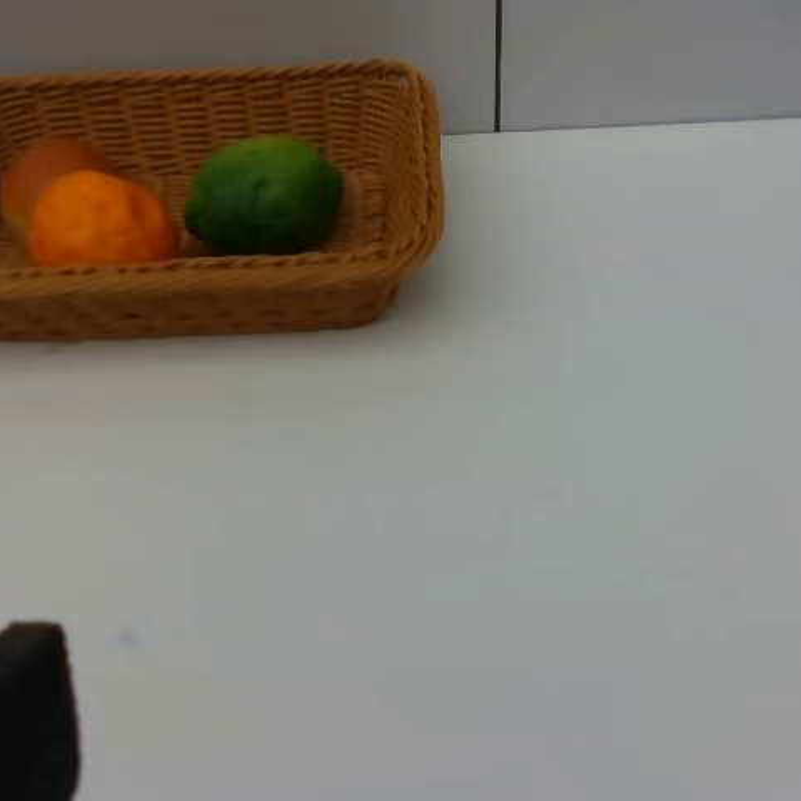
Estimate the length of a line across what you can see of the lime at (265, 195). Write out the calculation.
Actual size ≈ 8.2 cm
Edge pixels: (191, 195), (341, 195)
Size in pixels = 341 - 191 = 150 px
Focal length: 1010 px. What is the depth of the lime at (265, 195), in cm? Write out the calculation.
Distance = focal length × actual size / size in pixels = 1010 × 8.2 / 150 = 55.2 cm
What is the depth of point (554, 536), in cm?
45.9
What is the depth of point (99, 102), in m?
0.62
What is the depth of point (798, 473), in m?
0.48
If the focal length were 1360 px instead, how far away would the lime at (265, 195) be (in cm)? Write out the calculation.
Distance = focal length × actual size / size in pixels = 1360 × 8.2 / 150 = 74.3 cm
